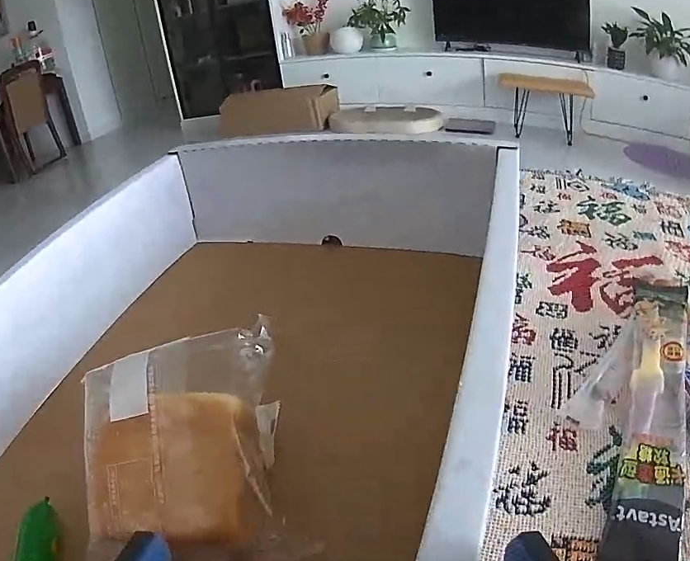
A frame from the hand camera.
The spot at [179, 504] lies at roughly 0.192 m from the camera.
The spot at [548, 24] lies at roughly 2.400 m from the camera.
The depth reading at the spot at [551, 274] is 0.402 m.
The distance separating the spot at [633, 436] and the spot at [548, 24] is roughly 2.824 m.
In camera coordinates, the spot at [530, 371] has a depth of 0.306 m.
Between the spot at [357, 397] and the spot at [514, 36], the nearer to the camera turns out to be the spot at [357, 397].
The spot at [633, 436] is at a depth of 0.230 m.
